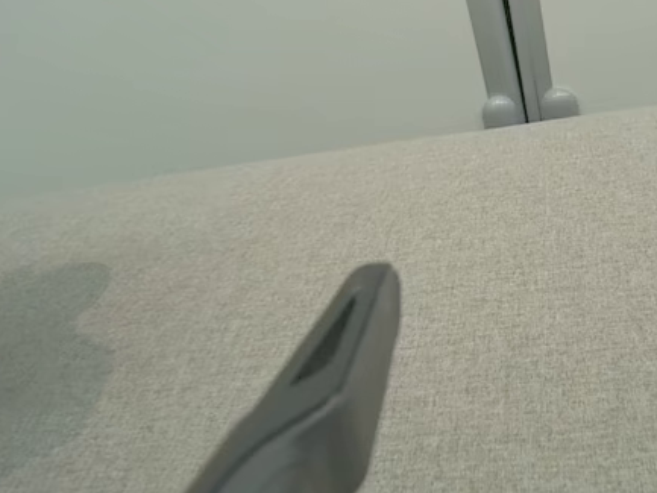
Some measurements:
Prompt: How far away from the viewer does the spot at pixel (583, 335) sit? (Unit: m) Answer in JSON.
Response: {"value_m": 0.273}

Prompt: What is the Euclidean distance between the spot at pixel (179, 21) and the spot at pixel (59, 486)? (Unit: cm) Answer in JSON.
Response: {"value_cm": 63.0}

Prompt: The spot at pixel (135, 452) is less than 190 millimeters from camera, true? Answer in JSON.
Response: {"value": false}

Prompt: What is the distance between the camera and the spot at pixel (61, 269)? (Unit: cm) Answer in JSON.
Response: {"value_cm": 44.9}

